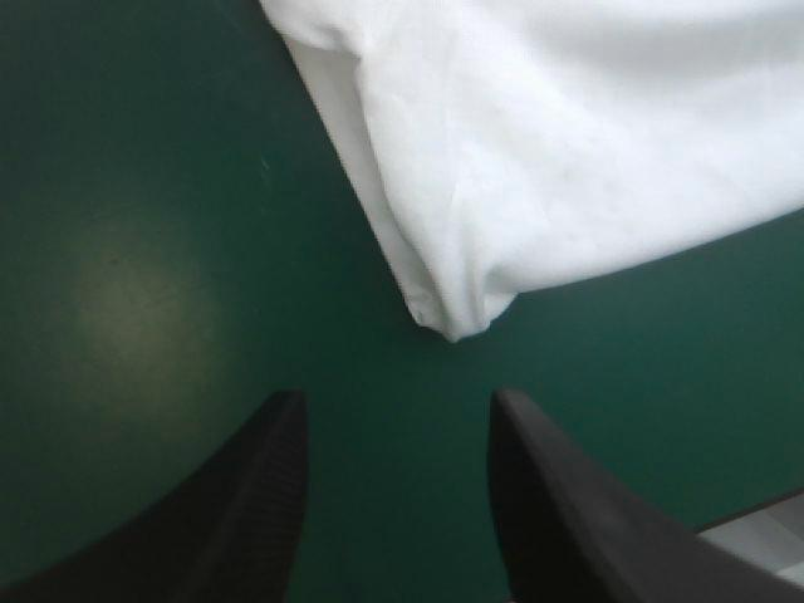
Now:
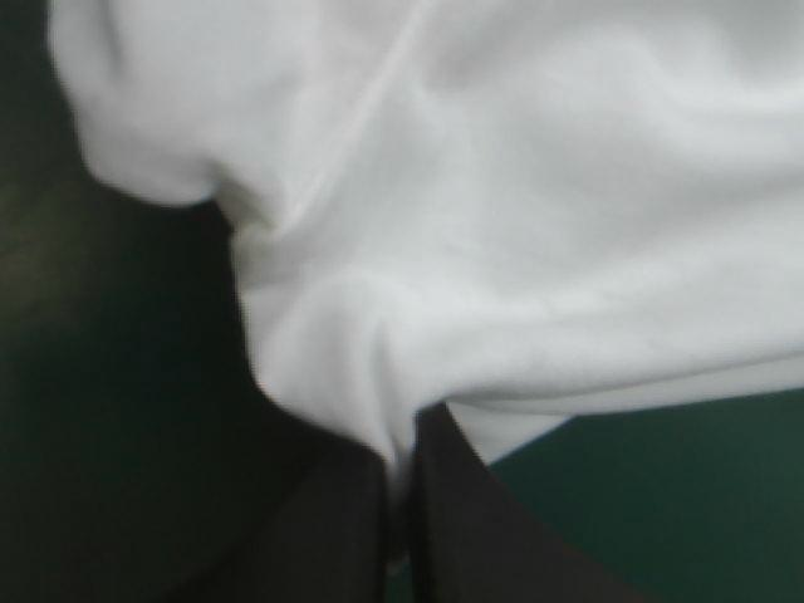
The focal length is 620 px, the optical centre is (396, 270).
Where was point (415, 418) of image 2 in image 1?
on the gripper
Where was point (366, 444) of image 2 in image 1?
on the gripper
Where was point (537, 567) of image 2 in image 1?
on the gripper
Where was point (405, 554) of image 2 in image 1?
on the gripper
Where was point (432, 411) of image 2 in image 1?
on the gripper
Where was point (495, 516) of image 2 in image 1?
on the gripper
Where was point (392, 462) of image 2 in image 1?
on the gripper
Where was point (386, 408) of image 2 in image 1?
moved
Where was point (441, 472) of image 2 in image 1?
on the gripper
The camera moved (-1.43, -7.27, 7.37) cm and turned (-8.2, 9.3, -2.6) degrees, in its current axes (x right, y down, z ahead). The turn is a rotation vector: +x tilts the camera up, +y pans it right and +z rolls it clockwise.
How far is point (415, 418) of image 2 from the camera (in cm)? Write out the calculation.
Same point in image 1: it moves with the camera, so can't triangulate
Estimated depth ≈ 10.3 cm
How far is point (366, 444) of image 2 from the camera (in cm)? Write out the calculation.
Same point in image 1: it moves with the camera, so can't triangulate
Estimated depth ≈ 9.4 cm
